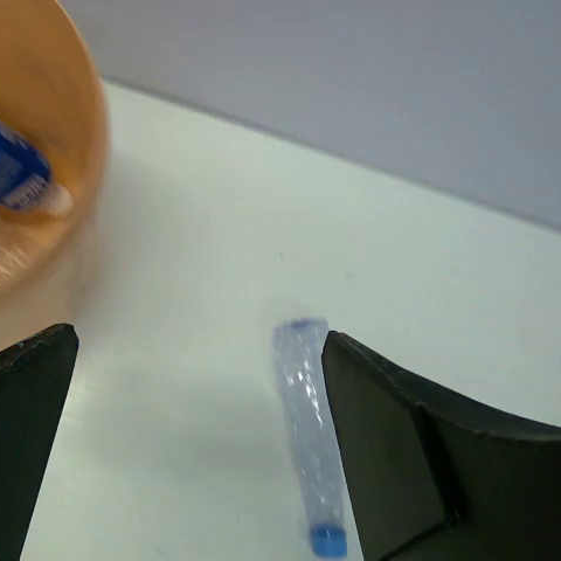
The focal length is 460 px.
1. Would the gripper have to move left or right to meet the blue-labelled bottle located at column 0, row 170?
left
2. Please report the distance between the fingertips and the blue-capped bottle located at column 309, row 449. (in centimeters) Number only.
35.6
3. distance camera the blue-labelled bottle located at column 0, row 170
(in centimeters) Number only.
36.3
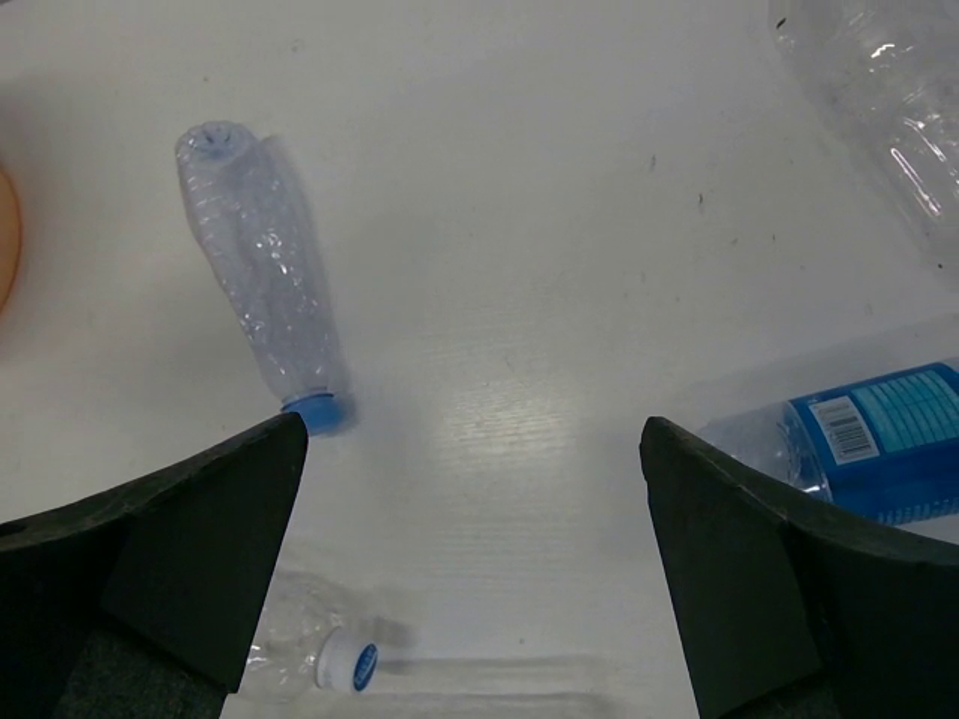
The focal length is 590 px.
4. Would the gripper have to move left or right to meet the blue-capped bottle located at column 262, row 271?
left
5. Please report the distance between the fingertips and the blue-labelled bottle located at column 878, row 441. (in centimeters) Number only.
18.2
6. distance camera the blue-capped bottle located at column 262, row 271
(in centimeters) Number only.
40.5
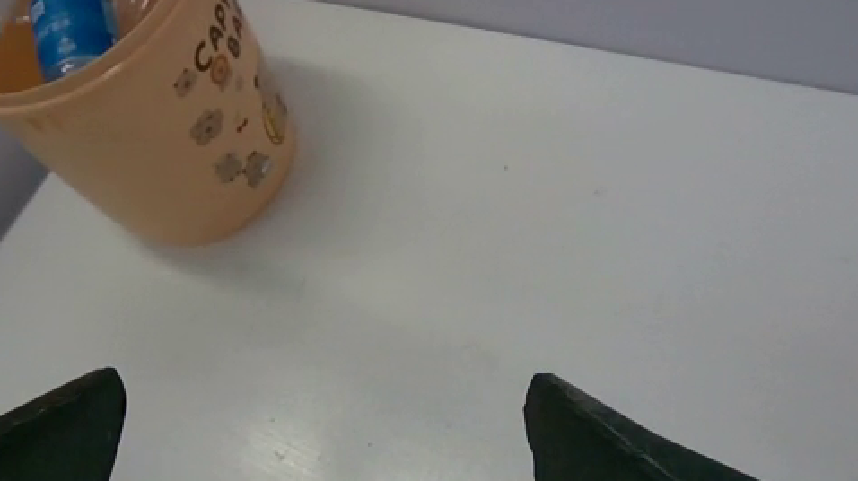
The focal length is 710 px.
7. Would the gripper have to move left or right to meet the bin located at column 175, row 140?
left
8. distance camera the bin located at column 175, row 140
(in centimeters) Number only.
54.2
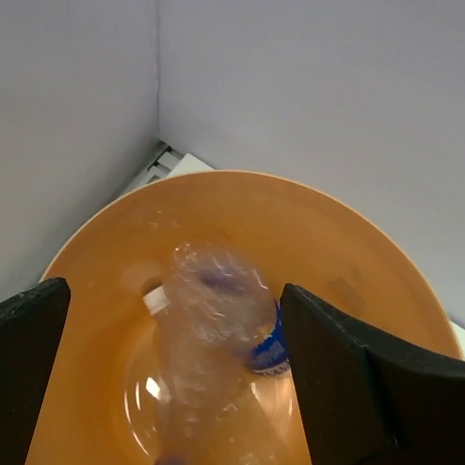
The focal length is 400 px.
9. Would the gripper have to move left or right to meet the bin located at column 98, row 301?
left
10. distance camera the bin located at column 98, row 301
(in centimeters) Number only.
28.7
